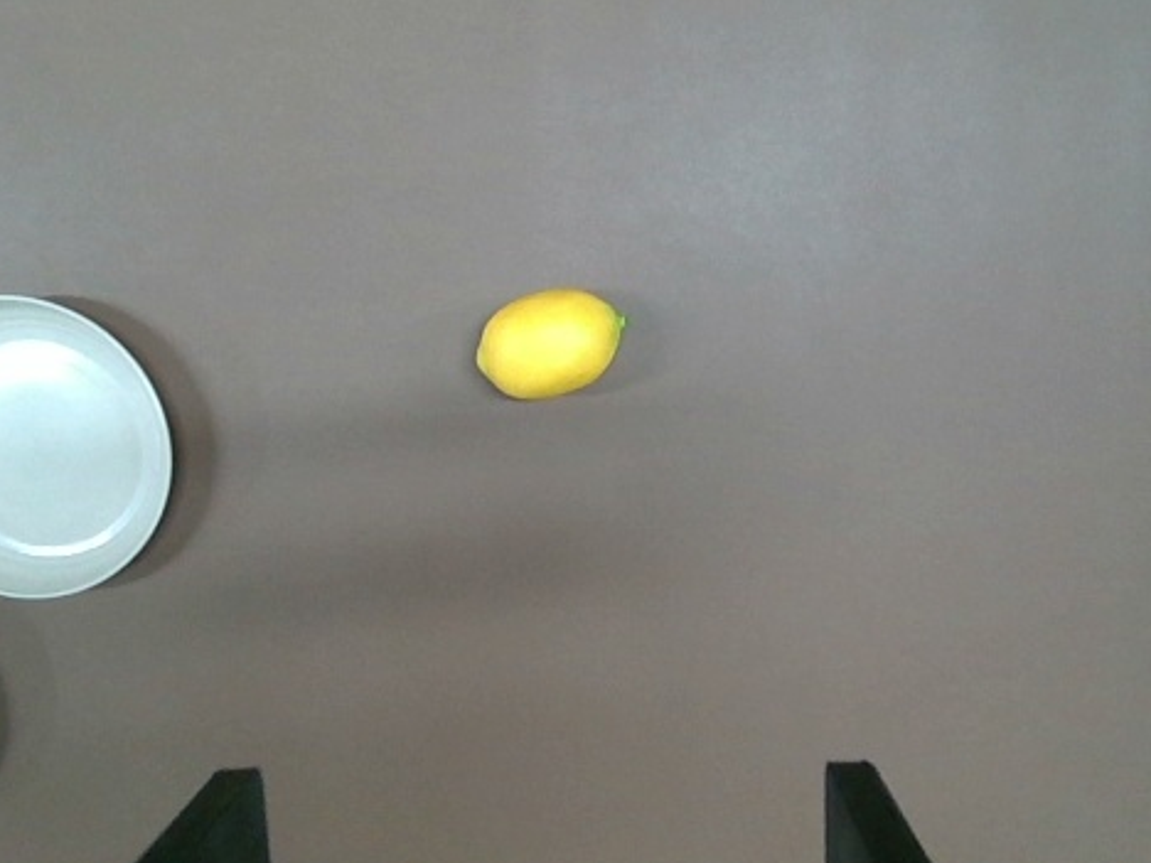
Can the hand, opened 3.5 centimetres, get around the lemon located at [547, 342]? no
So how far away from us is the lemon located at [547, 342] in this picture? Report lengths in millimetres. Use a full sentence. In this image, the depth of the lemon located at [547, 342] is roughly 554 millimetres.
